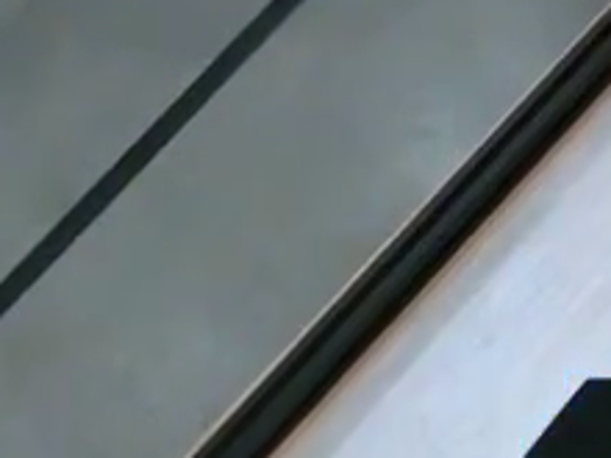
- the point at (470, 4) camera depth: 1.678 meters
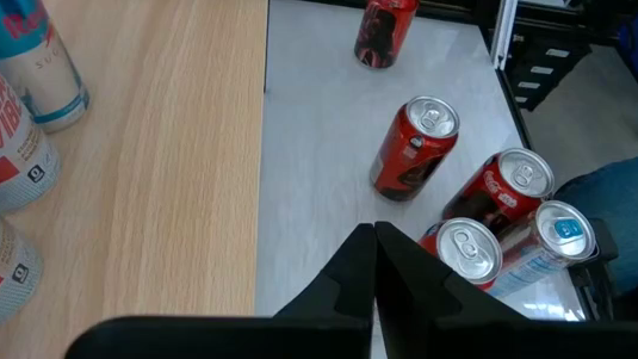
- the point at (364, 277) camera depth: 0.071 meters
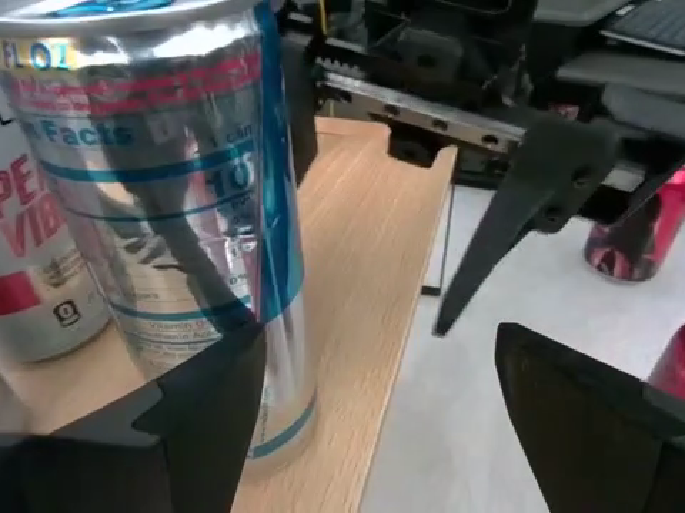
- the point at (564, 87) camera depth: 0.772 meters
